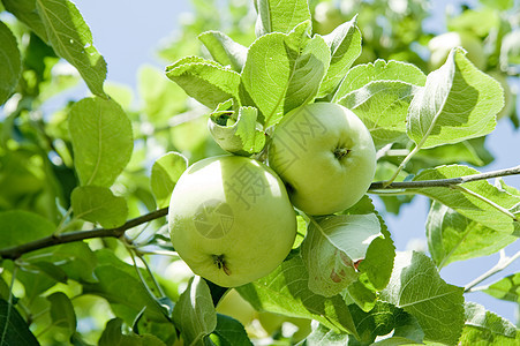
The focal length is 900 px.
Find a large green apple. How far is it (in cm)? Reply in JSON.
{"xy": [231, 219], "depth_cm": 43.3}
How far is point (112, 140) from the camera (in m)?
0.578
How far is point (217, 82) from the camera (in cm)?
46.2
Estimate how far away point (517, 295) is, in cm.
61.0
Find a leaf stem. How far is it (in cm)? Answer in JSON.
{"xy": [149, 272], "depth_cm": 57.7}
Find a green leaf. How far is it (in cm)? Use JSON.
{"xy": [296, 298], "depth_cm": 51.2}
